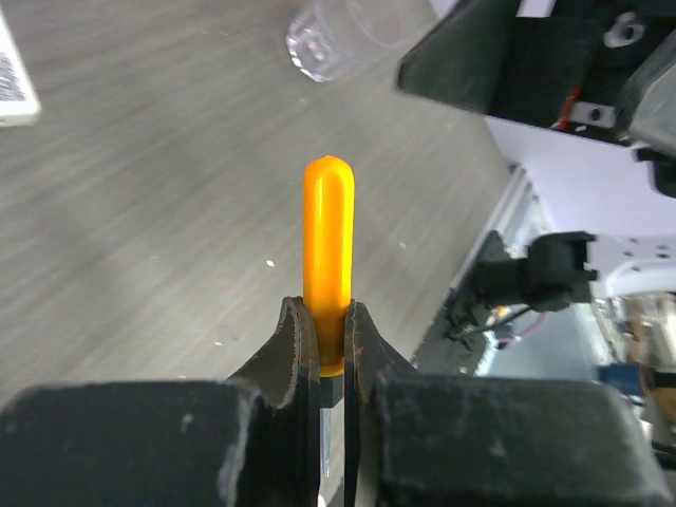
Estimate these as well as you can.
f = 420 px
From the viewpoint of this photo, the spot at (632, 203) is 71 cm away.
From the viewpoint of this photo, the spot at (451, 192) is 58 cm away.
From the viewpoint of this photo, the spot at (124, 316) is 27 cm away.
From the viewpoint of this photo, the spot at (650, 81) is 12 cm away.
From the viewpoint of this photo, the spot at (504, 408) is 3 cm away.
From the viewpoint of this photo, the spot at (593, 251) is 46 cm away.
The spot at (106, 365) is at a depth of 26 cm.
